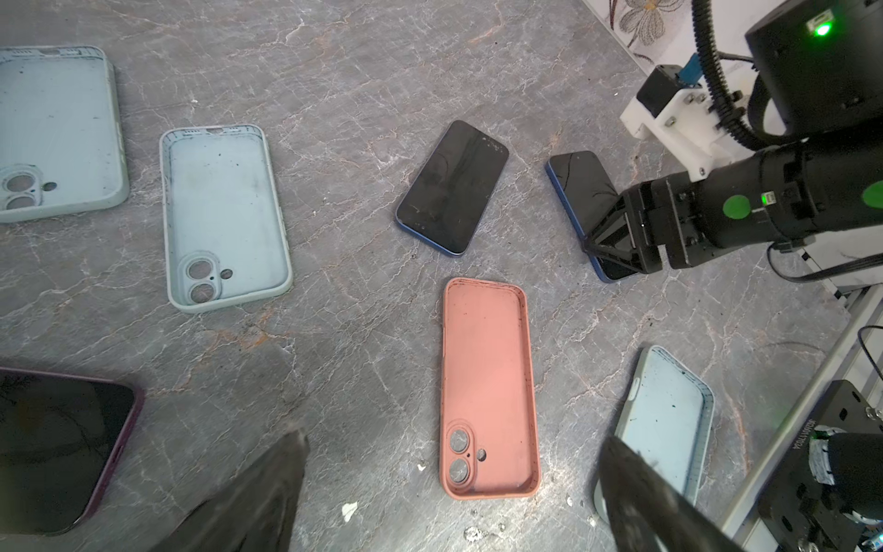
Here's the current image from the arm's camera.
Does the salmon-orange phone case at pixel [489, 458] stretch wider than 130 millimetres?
No.

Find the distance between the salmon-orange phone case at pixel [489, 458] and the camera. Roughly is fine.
About 23 centimetres from the camera.

